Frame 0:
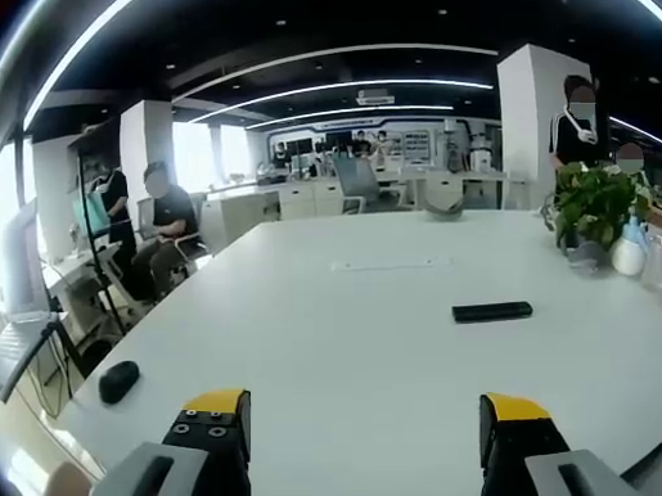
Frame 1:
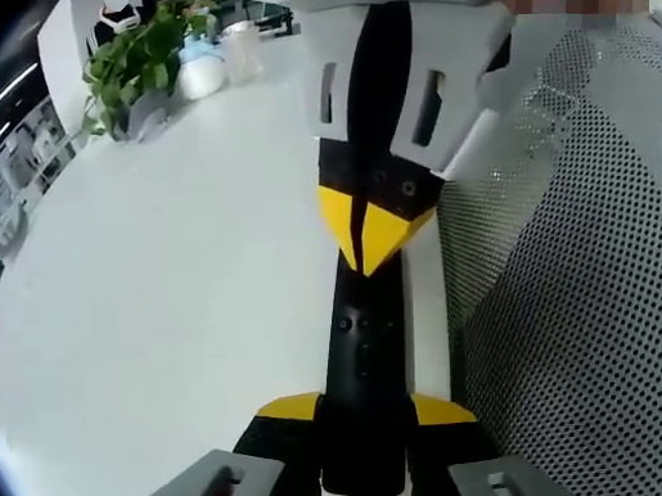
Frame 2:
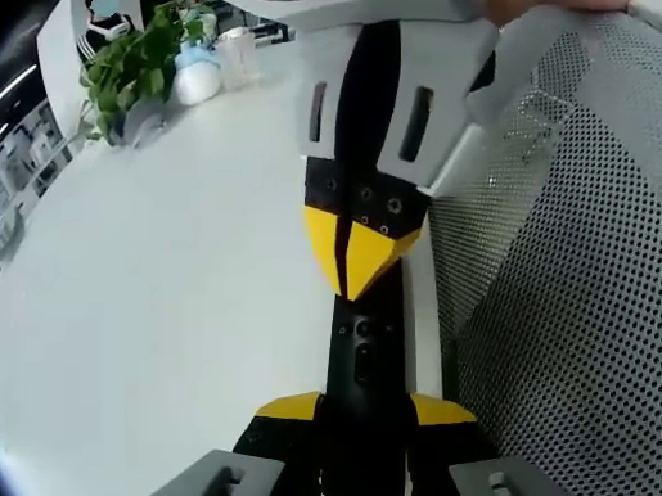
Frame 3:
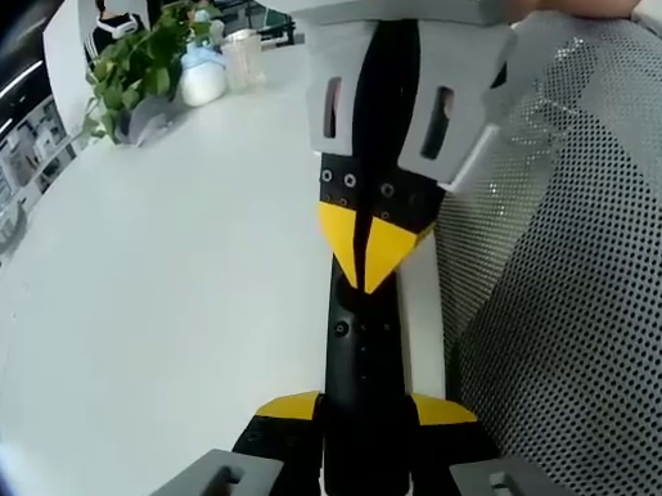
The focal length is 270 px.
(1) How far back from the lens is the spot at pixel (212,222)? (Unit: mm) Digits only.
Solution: 243
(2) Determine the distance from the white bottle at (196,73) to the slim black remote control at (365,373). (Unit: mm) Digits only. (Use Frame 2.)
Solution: 626
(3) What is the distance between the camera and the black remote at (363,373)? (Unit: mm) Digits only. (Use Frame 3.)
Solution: 117
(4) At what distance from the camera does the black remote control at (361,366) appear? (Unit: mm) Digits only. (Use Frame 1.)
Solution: 119
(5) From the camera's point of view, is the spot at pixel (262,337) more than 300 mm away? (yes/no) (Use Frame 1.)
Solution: no
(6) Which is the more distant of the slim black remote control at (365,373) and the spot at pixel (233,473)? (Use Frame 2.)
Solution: slim black remote control at (365,373)
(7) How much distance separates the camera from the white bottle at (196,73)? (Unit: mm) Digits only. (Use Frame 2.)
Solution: 441
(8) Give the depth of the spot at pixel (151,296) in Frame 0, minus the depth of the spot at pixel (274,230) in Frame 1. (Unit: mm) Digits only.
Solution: 1677
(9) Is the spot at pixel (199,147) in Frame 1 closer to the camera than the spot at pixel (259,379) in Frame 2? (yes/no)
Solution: no
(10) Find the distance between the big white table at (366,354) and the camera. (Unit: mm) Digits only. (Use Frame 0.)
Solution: 374
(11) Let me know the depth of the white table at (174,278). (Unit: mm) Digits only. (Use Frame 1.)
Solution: 189
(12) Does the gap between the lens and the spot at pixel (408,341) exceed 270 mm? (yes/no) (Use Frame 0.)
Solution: yes
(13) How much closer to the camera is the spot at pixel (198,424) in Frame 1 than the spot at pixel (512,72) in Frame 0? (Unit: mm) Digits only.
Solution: 2068
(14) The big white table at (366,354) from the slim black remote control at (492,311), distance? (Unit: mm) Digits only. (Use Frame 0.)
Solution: 231
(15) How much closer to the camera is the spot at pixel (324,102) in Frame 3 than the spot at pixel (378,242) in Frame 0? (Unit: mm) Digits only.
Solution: 733
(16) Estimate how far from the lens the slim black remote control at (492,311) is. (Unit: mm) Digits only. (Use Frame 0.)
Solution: 396
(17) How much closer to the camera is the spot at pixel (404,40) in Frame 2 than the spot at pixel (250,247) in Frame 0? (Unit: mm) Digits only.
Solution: 893
